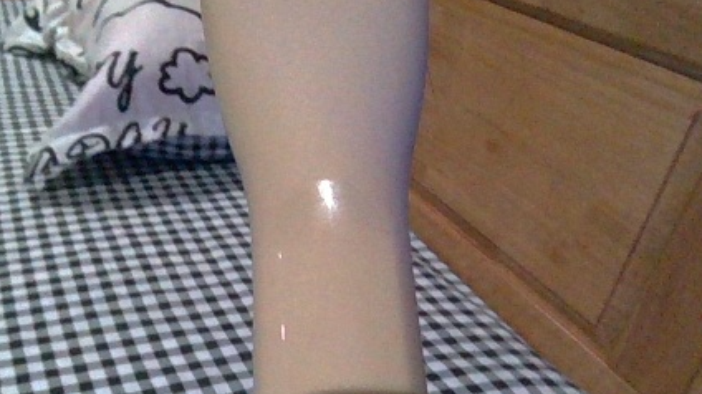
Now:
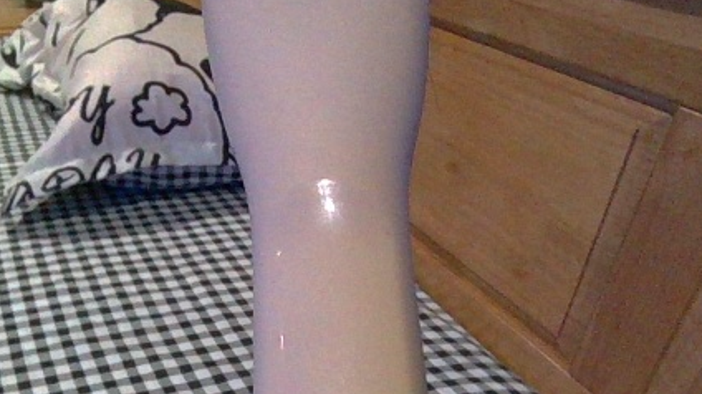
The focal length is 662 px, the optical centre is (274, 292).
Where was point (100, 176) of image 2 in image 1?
[125, 144]
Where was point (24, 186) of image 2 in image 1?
[47, 152]
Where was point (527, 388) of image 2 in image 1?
[561, 377]
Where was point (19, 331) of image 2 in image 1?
[42, 301]
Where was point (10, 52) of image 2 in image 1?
[33, 14]
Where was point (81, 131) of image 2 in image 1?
[108, 97]
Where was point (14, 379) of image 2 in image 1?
[36, 350]
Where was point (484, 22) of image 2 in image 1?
out of view
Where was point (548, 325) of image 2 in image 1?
[586, 313]
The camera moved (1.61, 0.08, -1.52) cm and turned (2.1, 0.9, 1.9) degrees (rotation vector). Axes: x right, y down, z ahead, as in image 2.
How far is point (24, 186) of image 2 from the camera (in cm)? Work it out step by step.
Same point in image 1: (47, 152)
Lens distortion: small
Without the rotation = (47, 152) rotated by (-2.1, -0.9, -1.9) degrees = (33, 184)
Disparity in x = 33 - 24 = 9 px, too small to triangulate
Depth by eye ≈ 70.5 cm
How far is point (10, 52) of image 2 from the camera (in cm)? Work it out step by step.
Same point in image 1: (33, 14)
Lens distortion: small
Without the rotation = (33, 14) rotated by (-2.1, -0.9, -1.9) degrees = (16, 49)
Disparity in x = 16 - 10 = 6 px, too small to triangulate
Depth by eye ≈ 109.3 cm
